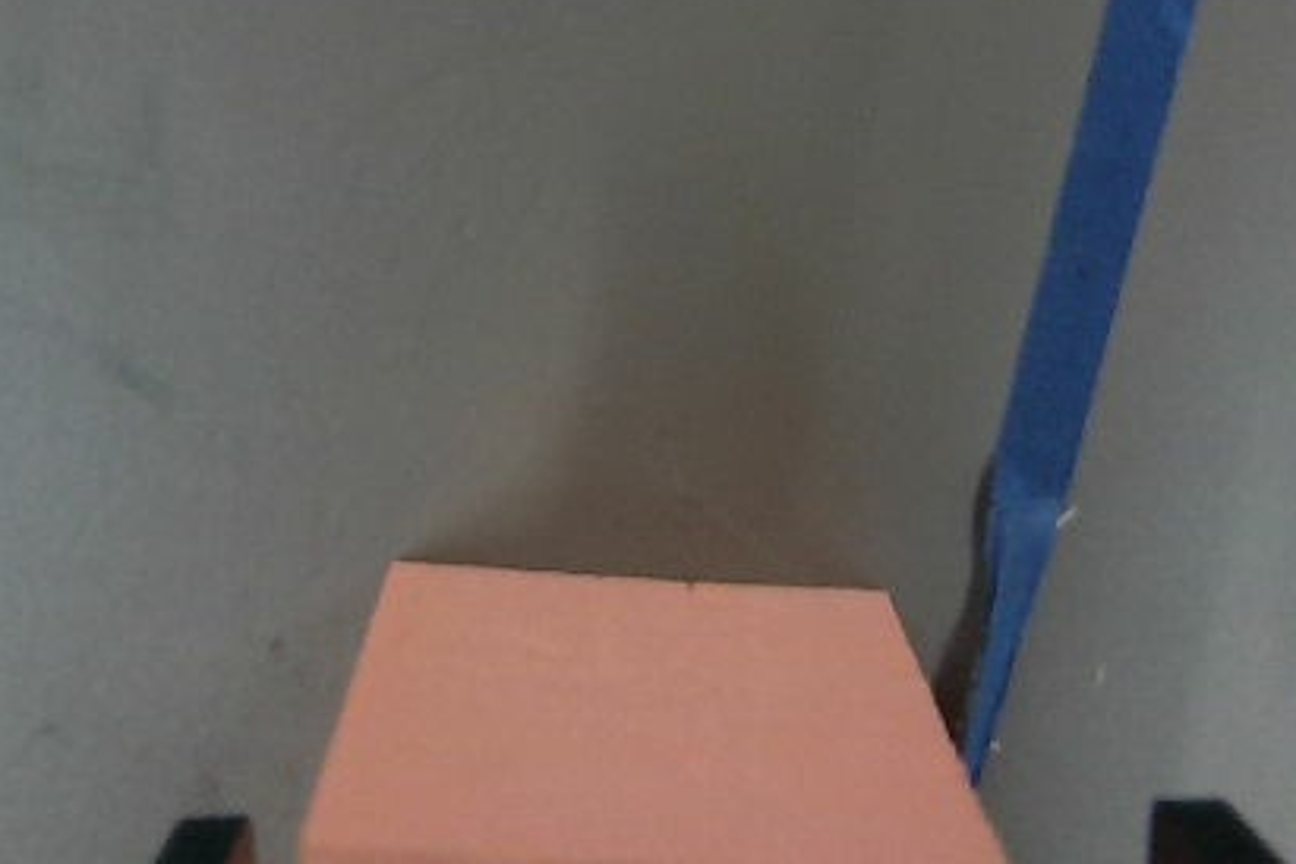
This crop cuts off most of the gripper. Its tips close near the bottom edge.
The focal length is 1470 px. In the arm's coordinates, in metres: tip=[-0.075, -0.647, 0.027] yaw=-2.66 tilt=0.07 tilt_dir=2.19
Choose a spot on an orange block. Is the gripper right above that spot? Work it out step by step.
Orange block: pixel (635, 821)
Going straight down, the gripper lands at: (691, 837)
Offset right in the picture ~ -0.006 m
Offset up in the picture ~ 0.018 m
Picture right, in the arm's axes = (cos(yaw), sin(yaw)) = (cos(-2.66), sin(-2.66)) = (-0.886, -0.463)
Picture up, in the arm's axes = (-sin(yaw), cos(yaw)) = (0.463, -0.886)
Move = offset right * picture right + offset up * picture up = -0.006 * (-0.886, -0.463) + 0.018 * (0.463, -0.886) = (0.014, -0.013) m
Target = tip + move = (-0.075, -0.647) + (0.014, -0.013) = (-0.061, -0.660) m
Length of the move = sqrt(0.014**2 + (-0.013)**2) = 0.019 m
Lined up (within 0.02 m)? 0.019 < 0.02, so yes
